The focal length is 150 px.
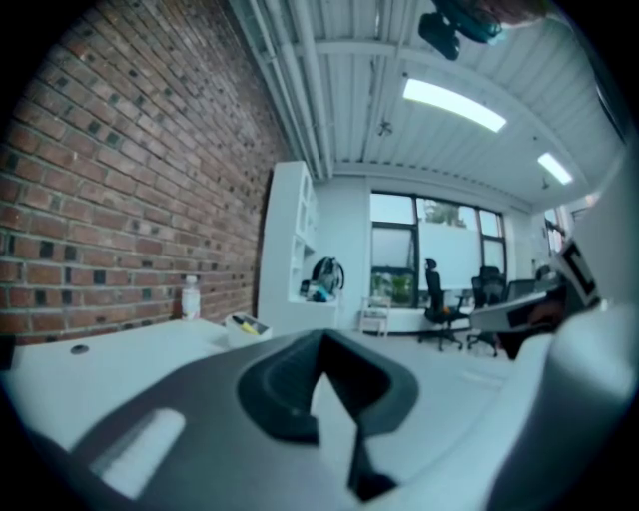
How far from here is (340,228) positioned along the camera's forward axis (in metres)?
2.34

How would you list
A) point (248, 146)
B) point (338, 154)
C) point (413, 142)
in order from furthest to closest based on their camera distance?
point (338, 154) > point (413, 142) > point (248, 146)

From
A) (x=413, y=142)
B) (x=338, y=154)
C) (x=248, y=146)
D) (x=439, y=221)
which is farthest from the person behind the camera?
(x=439, y=221)

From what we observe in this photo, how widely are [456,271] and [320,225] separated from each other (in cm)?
276.1

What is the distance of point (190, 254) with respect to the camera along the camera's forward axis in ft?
1.81

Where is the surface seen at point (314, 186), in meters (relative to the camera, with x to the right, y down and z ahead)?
(-0.116, -1.223, 2.455)

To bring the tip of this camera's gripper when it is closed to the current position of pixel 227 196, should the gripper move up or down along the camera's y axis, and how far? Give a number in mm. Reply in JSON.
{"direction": "up", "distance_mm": 404}

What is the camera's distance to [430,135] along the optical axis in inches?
59.33

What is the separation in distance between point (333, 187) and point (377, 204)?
86.7cm

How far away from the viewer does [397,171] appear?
7.546ft

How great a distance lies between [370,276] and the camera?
2.45 m

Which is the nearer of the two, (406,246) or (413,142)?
(413,142)

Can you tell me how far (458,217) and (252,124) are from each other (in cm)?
374.4

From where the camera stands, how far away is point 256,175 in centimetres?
100.5

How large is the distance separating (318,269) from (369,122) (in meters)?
2.03

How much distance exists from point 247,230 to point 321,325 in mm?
848

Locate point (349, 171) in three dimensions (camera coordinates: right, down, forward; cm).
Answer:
(50.4, -148.3, 237.1)

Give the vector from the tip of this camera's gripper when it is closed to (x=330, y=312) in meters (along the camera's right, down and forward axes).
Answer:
(0.062, 0.330, 0.877)

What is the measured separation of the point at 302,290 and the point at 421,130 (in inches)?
101.56

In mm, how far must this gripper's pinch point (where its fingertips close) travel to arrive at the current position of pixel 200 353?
437

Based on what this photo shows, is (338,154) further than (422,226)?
No

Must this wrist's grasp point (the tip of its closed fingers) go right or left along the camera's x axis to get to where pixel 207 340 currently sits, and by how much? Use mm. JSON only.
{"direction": "left", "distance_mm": 365}

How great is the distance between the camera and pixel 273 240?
43.21 inches

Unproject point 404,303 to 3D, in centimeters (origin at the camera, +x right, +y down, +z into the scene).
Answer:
(147.3, 82.8, 237.5)

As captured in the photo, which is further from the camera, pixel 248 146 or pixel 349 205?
pixel 349 205

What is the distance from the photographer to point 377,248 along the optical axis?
8.217ft

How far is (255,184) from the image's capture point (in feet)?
3.32
